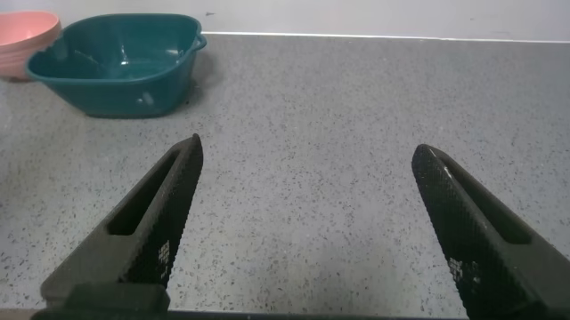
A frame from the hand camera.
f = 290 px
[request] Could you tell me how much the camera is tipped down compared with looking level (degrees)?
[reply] 46°
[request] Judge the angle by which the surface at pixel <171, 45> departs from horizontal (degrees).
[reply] 67°
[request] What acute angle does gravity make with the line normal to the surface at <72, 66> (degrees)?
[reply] 77°
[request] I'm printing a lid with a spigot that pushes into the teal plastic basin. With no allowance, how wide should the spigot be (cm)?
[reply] 21.1 cm
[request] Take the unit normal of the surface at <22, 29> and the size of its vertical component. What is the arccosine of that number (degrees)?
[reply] 54°
